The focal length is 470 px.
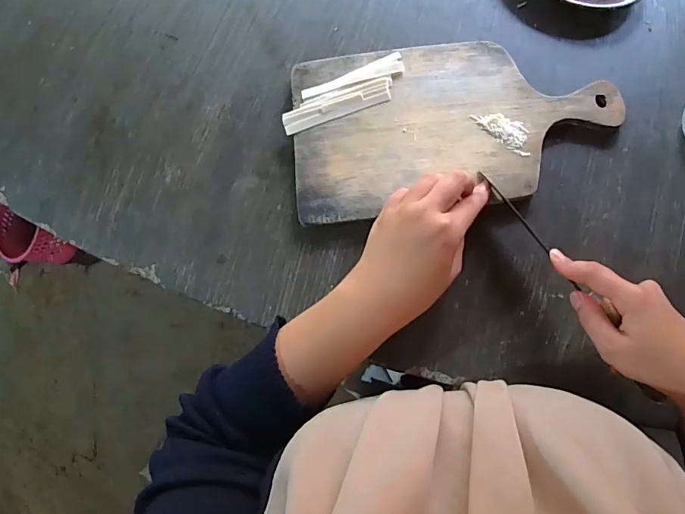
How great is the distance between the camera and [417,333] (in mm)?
385

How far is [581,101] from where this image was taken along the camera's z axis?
38.0 cm

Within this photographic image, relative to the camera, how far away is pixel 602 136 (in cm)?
38.6

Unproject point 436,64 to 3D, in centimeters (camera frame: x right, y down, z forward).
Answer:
(8.7, -17.9, 40.1)

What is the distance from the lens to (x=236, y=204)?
422 mm

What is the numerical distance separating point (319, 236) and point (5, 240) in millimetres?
1440

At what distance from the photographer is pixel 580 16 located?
1.305 ft

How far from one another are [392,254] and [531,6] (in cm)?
31.9

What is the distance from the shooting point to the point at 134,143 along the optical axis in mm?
451

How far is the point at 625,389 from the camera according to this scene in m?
0.344

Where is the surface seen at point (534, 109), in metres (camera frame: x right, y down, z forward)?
(0.176, -0.132, 0.385)

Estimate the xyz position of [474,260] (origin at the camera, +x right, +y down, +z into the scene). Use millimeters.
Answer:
(113, 4, 389)

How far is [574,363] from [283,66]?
1.288 ft

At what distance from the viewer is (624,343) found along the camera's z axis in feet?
0.935

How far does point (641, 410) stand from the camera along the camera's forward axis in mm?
338

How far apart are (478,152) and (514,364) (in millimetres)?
187
